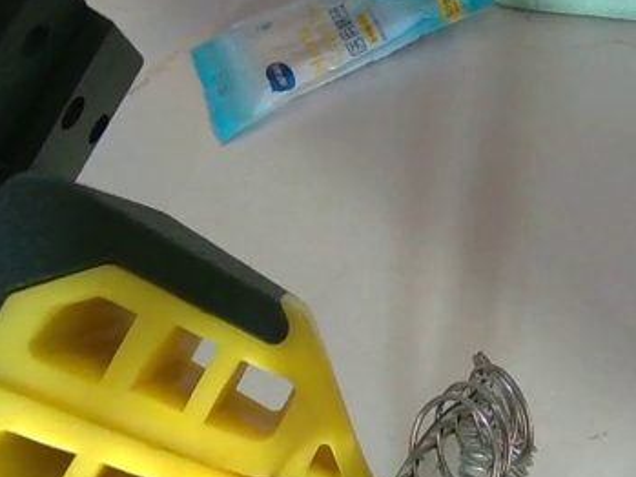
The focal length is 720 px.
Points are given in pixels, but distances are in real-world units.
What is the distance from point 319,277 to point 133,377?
25.8 centimetres

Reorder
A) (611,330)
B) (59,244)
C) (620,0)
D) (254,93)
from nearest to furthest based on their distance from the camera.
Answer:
(59,244) < (611,330) < (620,0) < (254,93)

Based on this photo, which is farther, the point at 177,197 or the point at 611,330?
the point at 177,197

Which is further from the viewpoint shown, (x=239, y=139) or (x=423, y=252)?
(x=239, y=139)

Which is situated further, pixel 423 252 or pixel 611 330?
pixel 423 252

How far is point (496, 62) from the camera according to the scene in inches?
15.92

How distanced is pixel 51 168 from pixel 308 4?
0.35m

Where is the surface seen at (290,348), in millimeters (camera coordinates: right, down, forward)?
(-4, 15, 100)

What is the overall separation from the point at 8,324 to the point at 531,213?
0.945ft

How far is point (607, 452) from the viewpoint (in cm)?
26.4

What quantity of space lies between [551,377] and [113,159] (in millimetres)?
284

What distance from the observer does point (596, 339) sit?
0.29 metres

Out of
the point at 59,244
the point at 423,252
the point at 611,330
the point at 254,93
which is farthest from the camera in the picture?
the point at 254,93

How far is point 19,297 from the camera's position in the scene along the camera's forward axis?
8.8 centimetres

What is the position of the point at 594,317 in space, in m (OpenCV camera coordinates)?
(0.120, 0.034, 0.299)

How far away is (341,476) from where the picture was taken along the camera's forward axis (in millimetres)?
106

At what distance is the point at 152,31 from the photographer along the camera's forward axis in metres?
0.51

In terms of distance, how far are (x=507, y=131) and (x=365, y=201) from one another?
0.273 feet

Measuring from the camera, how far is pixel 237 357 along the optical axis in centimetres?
9.8

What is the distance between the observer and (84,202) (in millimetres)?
89

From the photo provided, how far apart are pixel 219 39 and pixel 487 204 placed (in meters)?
0.22

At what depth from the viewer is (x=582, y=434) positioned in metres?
0.27

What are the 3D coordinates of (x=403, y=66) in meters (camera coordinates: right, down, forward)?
(0.050, -0.099, 0.422)
